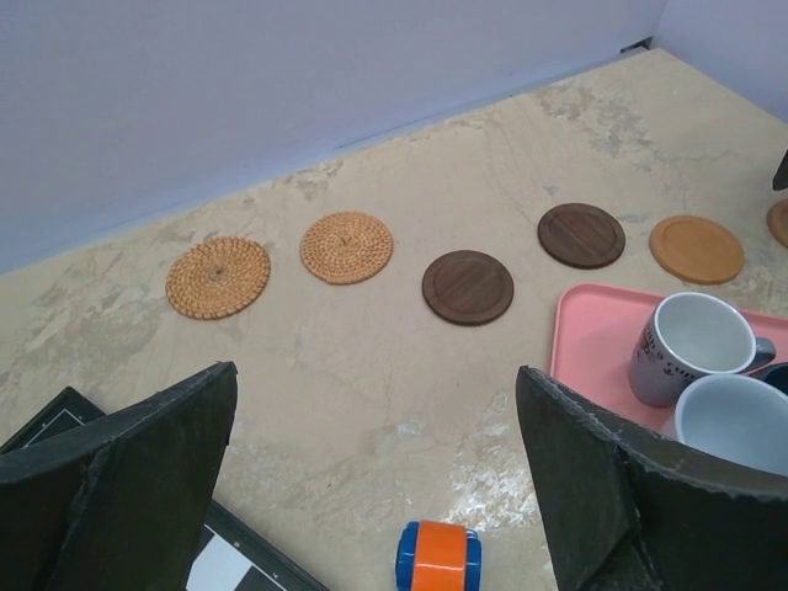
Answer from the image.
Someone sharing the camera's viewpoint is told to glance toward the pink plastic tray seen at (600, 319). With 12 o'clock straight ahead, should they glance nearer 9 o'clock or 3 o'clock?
3 o'clock

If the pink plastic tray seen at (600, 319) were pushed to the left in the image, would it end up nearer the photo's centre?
yes

